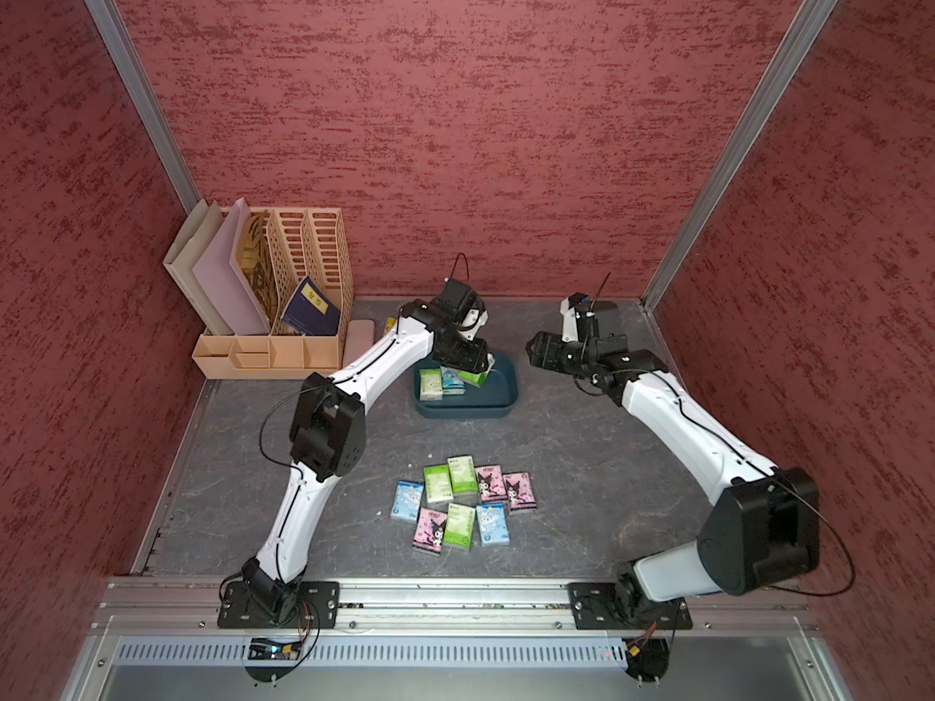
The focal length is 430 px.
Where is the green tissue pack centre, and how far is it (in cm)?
(462, 470), 88.4 cm
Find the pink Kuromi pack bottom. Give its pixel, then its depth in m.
(430, 526), 0.819 m
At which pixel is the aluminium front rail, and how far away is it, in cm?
(383, 624), 74.6 cm
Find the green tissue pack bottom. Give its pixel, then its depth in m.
(460, 523), 0.822 m
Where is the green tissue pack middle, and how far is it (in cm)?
(438, 486), 86.8 cm
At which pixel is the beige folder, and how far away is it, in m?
(197, 233), 0.931 m
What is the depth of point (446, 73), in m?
0.809
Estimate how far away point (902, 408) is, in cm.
61.2
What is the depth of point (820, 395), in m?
0.737
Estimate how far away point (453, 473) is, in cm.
88.7
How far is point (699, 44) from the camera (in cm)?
77.9
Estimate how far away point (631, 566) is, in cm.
67.0
